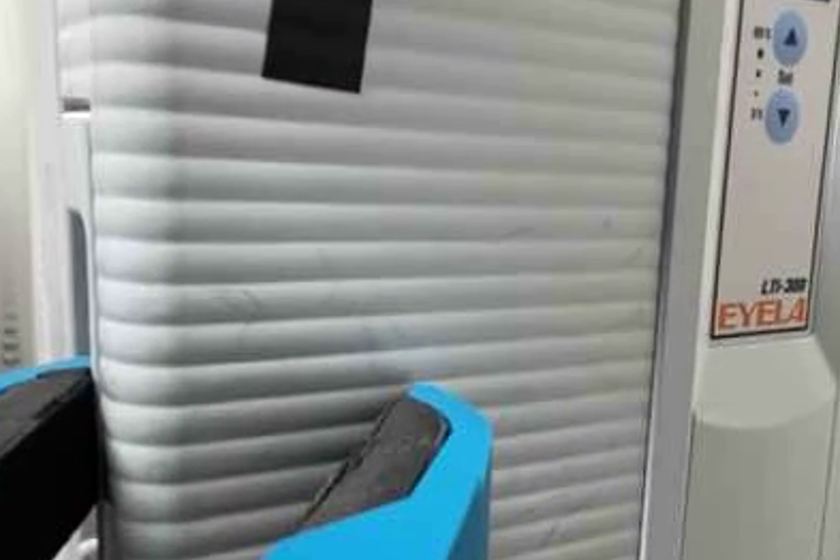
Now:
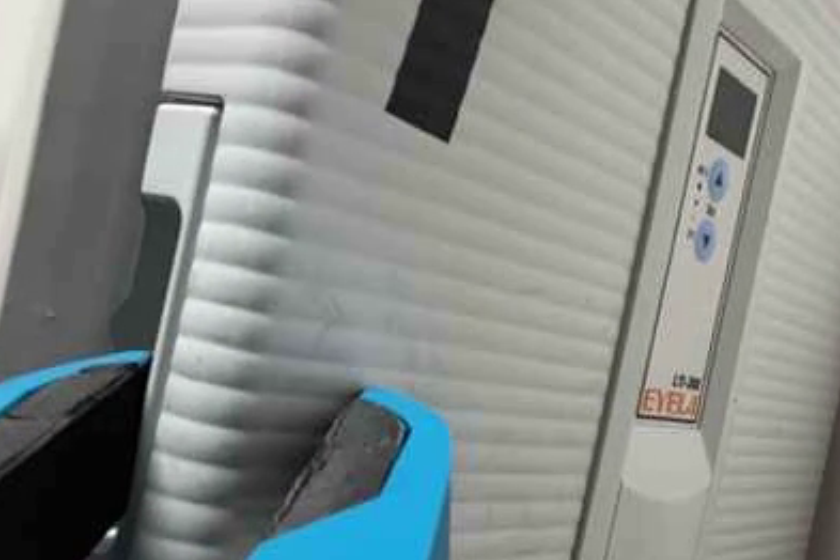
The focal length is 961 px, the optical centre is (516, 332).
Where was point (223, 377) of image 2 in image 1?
moved
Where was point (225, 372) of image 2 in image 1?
moved
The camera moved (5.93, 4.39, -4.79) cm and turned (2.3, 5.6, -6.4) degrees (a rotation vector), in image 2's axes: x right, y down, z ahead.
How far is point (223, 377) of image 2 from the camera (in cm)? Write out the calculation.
Match in image 1: it moved, so can't triangulate
Depth ~ 11.5 cm
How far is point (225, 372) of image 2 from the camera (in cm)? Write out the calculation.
Match in image 1: it moved, so can't triangulate
Depth ~ 11.5 cm
